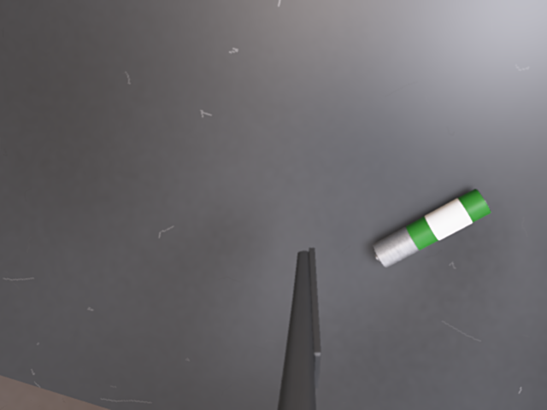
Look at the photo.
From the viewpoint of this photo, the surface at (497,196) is 157 mm away.
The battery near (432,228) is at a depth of 155 mm.
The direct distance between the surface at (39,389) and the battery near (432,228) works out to 396 mm.
